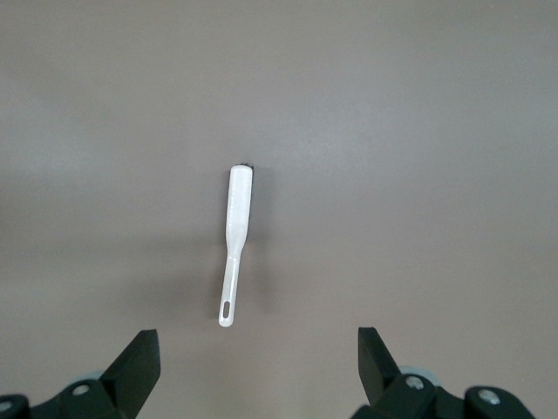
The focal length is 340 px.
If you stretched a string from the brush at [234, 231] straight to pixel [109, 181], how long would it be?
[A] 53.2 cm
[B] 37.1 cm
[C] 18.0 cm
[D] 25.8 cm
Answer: [D] 25.8 cm
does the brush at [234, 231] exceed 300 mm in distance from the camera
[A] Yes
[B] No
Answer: [A] Yes
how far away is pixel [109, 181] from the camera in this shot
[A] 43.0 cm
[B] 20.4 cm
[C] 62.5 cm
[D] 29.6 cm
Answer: [C] 62.5 cm
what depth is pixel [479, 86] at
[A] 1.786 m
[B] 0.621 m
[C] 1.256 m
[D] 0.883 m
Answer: [B] 0.621 m
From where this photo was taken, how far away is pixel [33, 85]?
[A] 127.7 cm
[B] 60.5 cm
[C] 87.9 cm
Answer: [B] 60.5 cm
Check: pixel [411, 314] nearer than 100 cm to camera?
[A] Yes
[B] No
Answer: [A] Yes
